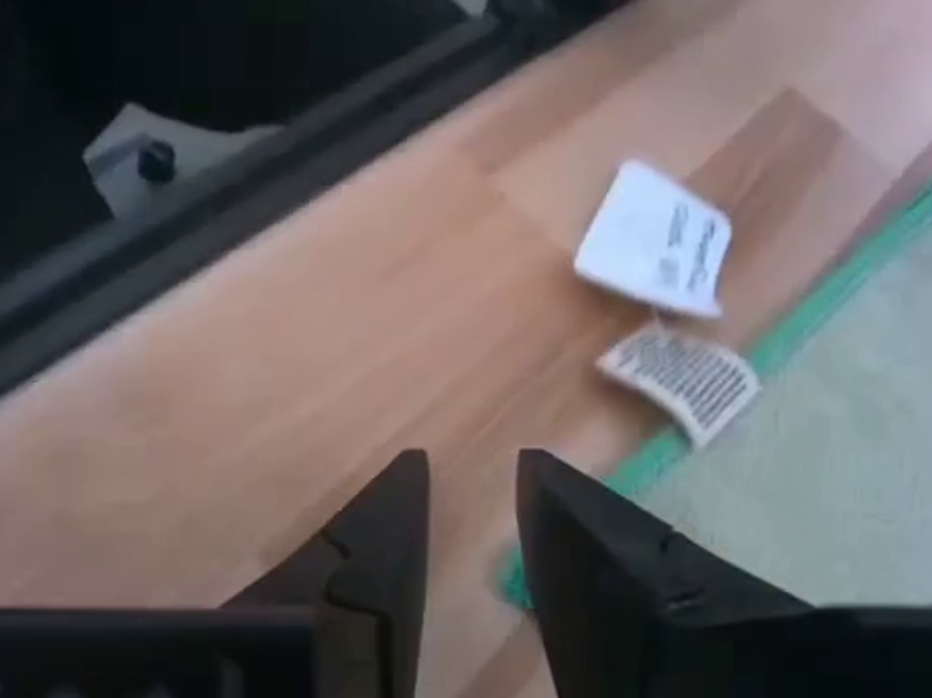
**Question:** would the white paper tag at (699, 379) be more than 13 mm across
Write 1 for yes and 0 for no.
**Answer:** 1

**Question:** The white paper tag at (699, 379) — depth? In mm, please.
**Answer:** 153 mm

